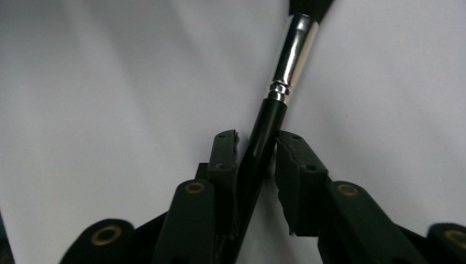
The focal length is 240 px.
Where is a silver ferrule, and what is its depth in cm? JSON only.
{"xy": [303, 26], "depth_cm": 9.8}
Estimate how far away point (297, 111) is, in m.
0.117
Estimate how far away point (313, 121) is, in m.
0.116
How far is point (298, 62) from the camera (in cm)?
9.7
